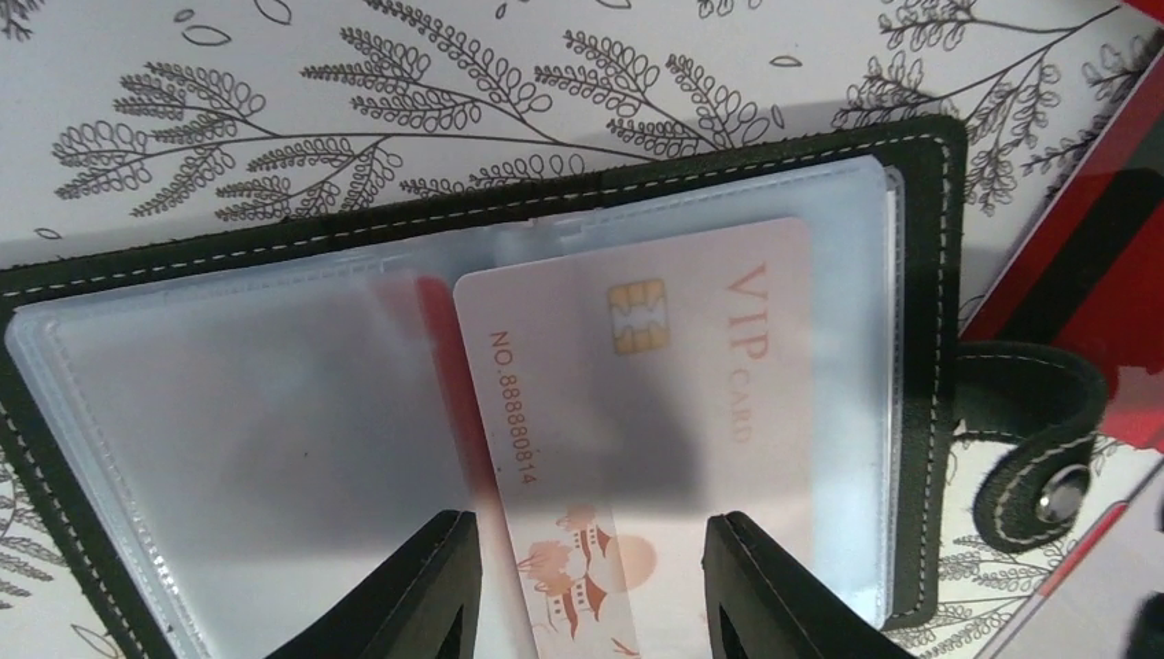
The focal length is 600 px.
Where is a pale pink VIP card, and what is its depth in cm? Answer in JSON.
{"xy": [640, 342], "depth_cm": 9.3}
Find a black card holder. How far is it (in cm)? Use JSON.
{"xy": [914, 147], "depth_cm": 9.3}
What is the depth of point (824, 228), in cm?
9.4
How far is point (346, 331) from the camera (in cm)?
9.3
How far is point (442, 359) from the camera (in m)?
0.094
